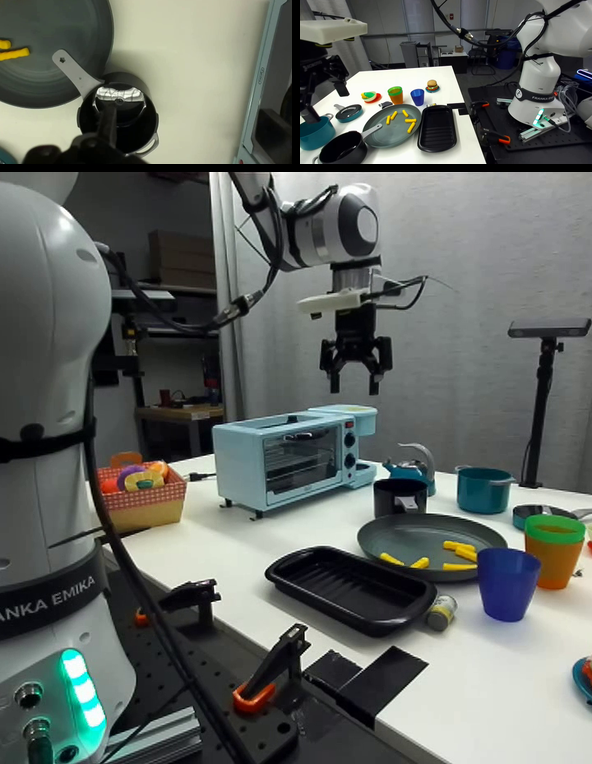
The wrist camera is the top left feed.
Given the grey pan seen at <48, 18> and the point at <274, 148>, the farther one from the lens is the grey pan seen at <48, 18>.
Seen from the camera, the machine seen at <254, 97> lies at a depth of 16.8 in.
Measured from the camera, the black pot seen at <133, 136> is 16.8 in away.
Seen from the camera, of the point at <102, 22> and the point at <165, 132> the further one is the point at <165, 132>.
Relative to the camera, the point at <196, 43> sits at a depth of 17.2 in.
The estimated depth of the point at <172, 0> from the camera is 16.3 in.
The point at <4, 158> is at a depth of 17.9 in.
Seen from the camera, the point at <230, 33> lies at a depth of 17.1 in.
